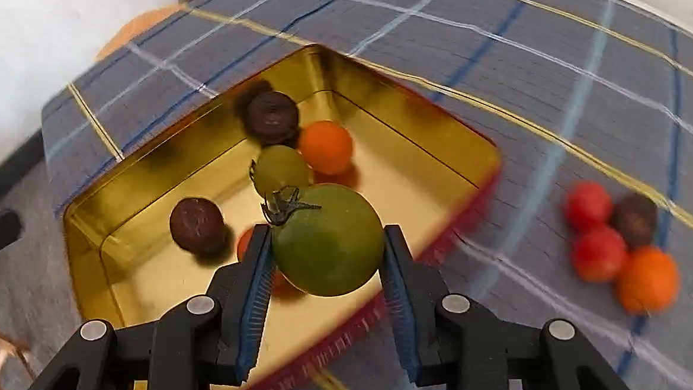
In image pixels, stepping by dx = x of the dark brown fruit at (197, 227) minus x of the orange at (326, 144) moves you which way, left or right? Answer: left
If the orange at (326, 144) were moved halfway toward the dark brown fruit at (197, 227), would it then be right of the dark brown fruit at (197, 227) in the camera's view? Answer: yes
